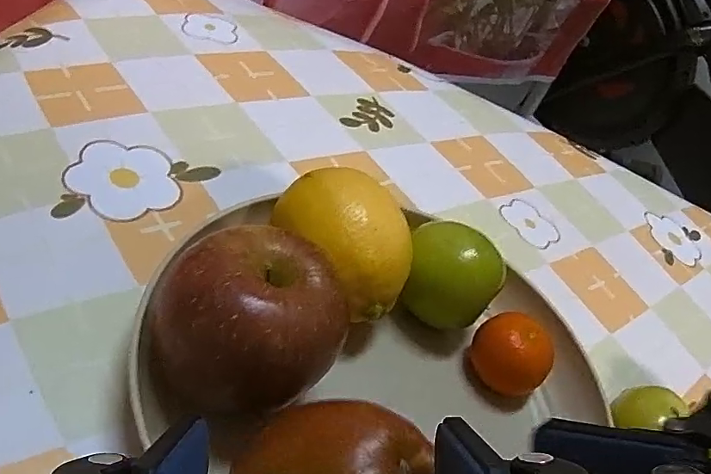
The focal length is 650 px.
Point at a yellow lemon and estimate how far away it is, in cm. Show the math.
Position in the image: (343, 211)
Edges: (302, 175), (400, 291)
Size in the image = √((400 − 302)² + (291 − 175)²) = 152 px
Actual size ≈ 5.8 cm
Depth = focal length × actual size ÷ size in the image = 650 × 5.8 ÷ 152 = 24.8 cm
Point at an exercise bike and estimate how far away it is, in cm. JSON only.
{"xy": [625, 90], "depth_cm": 129.9}
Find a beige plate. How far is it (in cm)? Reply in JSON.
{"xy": [396, 362], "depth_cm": 26.6}
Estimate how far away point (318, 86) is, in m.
0.407
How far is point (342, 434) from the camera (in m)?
0.155
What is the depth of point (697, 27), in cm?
110.0
